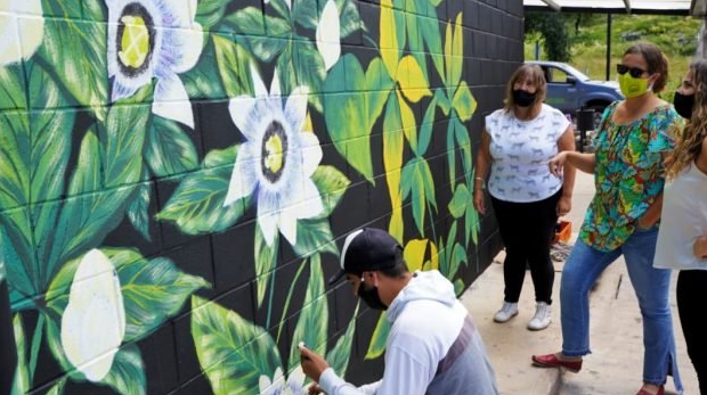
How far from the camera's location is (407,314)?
2.11 meters

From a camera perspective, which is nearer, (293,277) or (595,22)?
(293,277)

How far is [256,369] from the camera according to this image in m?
2.62

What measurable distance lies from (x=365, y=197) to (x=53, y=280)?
1865mm

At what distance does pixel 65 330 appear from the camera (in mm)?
1814

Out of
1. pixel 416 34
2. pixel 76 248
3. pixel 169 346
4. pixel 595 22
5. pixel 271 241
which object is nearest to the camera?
pixel 76 248

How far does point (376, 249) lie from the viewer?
2.22m

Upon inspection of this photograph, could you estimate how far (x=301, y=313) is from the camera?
2.92m

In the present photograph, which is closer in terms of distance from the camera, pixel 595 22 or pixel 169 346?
pixel 169 346

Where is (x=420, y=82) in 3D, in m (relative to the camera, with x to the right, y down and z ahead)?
(0.37, -0.64, 4.18)

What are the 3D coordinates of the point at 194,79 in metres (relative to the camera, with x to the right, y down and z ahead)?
(-0.47, -0.35, 2.24)

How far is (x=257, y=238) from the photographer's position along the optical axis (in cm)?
258

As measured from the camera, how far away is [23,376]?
1.69 m

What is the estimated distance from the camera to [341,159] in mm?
3208

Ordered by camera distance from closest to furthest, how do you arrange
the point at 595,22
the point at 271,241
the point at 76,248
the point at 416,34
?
the point at 76,248 < the point at 271,241 < the point at 416,34 < the point at 595,22

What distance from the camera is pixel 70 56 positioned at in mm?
1810

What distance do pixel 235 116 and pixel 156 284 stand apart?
621mm

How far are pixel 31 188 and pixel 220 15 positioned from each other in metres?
0.91

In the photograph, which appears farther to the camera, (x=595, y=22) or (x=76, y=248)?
(x=595, y=22)

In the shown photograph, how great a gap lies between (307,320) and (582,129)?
28.3ft

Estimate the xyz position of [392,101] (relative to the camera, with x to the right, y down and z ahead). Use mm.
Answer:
(200, -485, 3784)

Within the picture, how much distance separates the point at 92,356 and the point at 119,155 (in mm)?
519

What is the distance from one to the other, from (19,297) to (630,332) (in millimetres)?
4020
